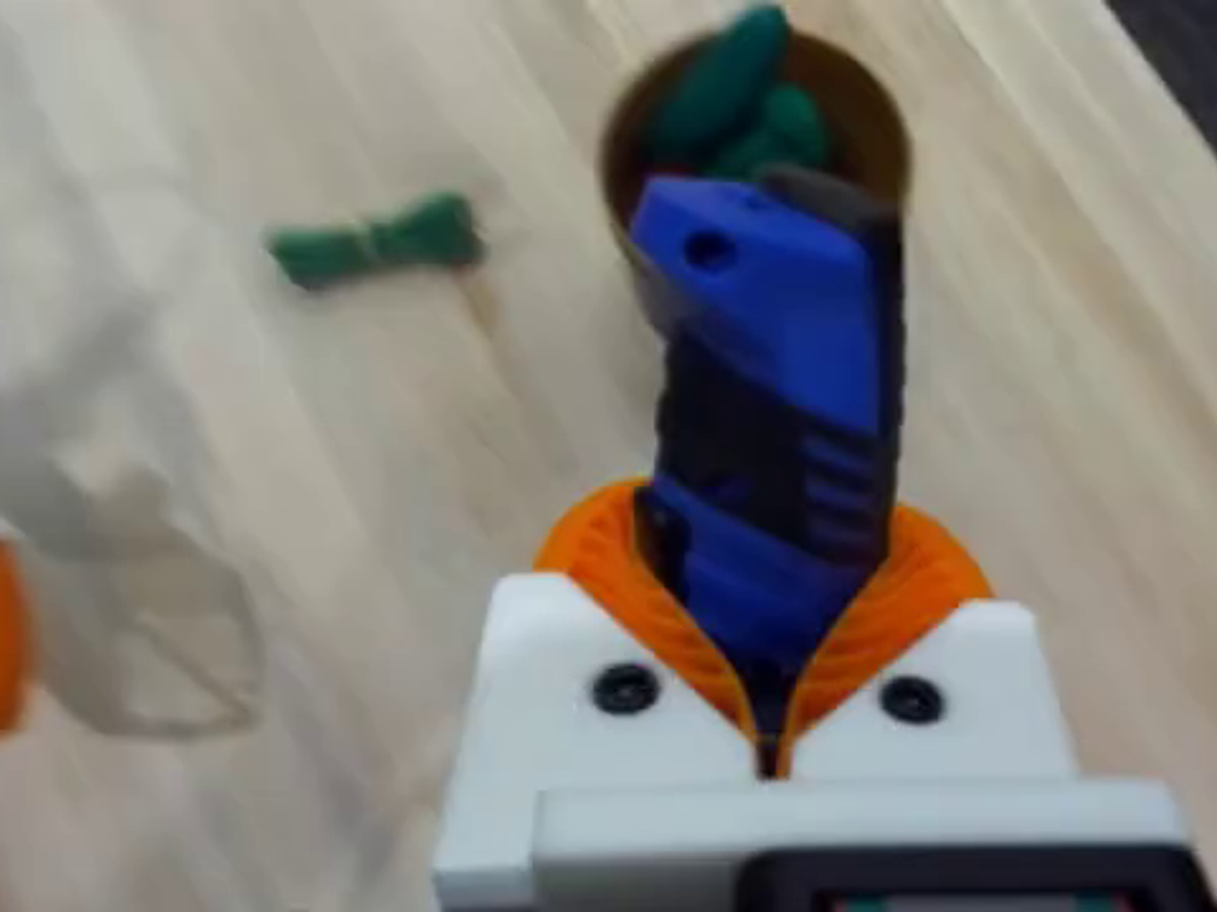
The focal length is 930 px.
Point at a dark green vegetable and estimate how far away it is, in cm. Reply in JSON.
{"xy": [379, 247], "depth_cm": 46.4}
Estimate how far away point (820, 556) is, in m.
0.15
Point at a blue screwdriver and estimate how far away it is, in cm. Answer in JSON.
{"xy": [774, 381], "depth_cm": 14.8}
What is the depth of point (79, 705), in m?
0.42
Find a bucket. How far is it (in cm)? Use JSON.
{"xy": [749, 102], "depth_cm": 41.8}
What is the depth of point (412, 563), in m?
0.45
